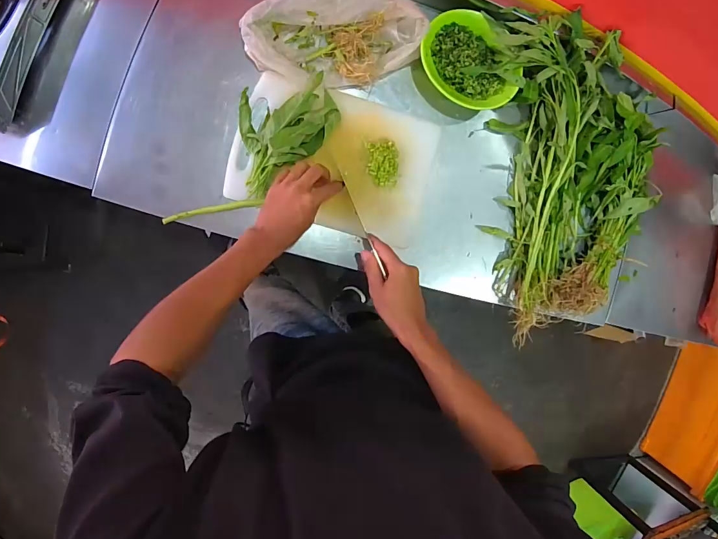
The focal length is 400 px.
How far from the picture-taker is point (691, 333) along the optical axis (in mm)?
777

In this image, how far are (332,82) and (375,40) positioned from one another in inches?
4.10

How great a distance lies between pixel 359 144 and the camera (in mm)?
577

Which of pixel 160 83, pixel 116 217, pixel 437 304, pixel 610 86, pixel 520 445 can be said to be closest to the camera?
pixel 520 445

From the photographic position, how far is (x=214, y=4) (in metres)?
0.524

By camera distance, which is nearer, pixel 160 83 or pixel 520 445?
pixel 520 445

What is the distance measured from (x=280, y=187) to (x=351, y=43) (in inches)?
10.10

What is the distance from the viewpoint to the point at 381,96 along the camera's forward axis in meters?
0.580

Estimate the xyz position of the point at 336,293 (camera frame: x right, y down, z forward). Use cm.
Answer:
(-8.1, 8.6, 140.6)

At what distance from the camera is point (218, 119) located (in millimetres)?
551

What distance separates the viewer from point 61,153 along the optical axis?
0.522m

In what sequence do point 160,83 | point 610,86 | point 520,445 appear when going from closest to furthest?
point 520,445 < point 160,83 < point 610,86

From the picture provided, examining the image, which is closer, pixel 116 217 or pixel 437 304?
pixel 116 217

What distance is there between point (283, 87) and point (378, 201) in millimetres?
232

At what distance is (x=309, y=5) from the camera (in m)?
0.522

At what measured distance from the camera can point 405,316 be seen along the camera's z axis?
1.670 feet

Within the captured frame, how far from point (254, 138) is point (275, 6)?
21.5 cm

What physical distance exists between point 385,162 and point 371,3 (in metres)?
0.256

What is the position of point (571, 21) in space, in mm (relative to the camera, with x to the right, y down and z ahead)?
(355, -406, 491)

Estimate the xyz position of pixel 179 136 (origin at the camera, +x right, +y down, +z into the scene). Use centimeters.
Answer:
(-28.1, -20.0, 54.3)

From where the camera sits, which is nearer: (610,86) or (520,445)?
(520,445)

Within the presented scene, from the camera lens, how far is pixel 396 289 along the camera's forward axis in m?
0.516

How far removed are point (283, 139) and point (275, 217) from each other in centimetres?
12.6
